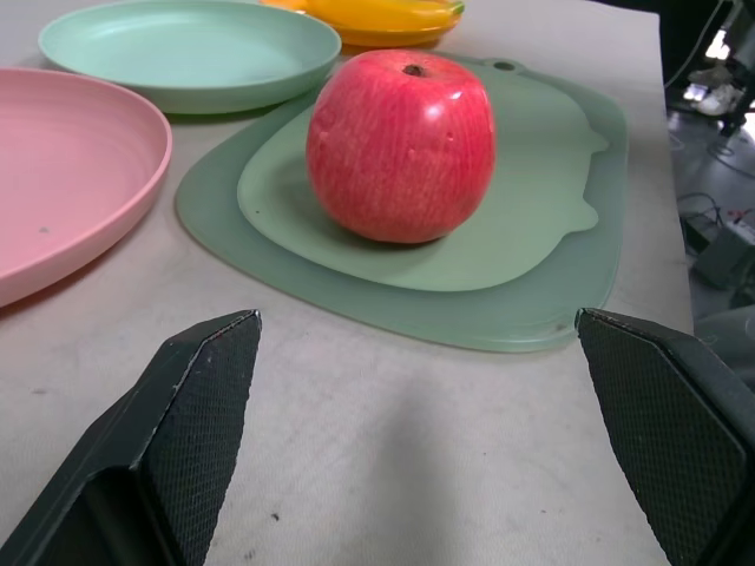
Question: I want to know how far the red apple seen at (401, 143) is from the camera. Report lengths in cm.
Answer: 15.9cm

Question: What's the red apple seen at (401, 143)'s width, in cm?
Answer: 7.1cm

